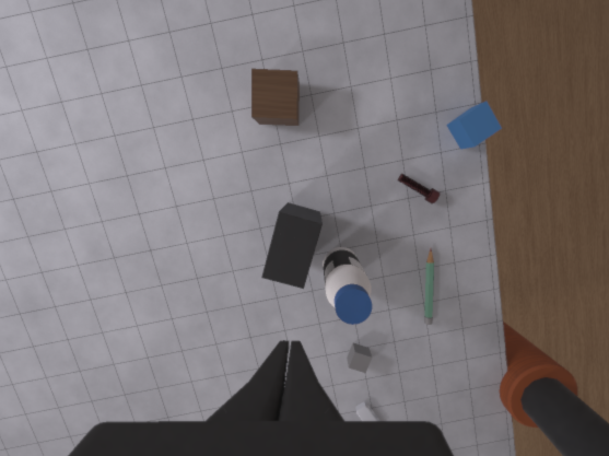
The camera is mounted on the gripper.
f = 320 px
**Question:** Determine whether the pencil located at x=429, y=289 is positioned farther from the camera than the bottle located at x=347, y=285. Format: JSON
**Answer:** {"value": true}

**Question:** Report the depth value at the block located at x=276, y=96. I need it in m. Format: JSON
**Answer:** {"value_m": 0.306}

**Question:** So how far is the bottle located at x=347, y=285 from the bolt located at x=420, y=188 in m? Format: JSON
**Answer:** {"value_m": 0.157}

